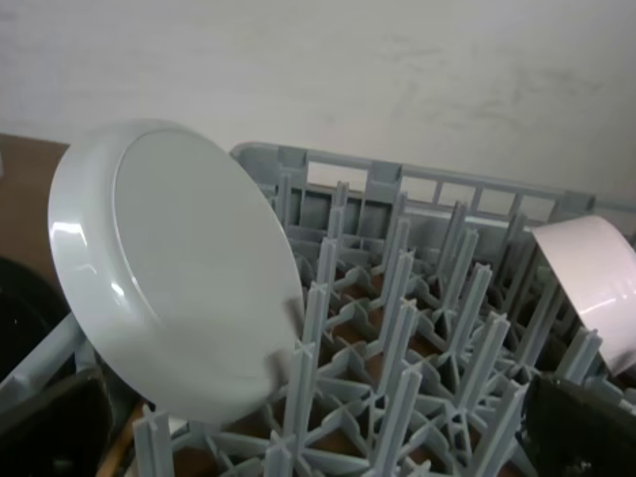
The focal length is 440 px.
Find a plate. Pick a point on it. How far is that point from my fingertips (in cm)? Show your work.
Where the fingertips would meet: pixel (317, 394), depth ≈ 9.5 cm
Plate: pixel (175, 261), depth ≈ 21.8 cm
Forward = object depth − fingertip depth = 21.8 − 9.5 = 12.3 cm
Right of the fingertips ≈ -7.0 cm
Down from the fingertips ≈ -2.0 cm
Total distance = √(forward² + right² + down²) = √(12.3² + (-7.0)² + (-2.0)²) = 14.3 cm
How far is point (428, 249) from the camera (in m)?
0.46
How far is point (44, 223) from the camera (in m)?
0.47
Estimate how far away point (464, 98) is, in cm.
54.6
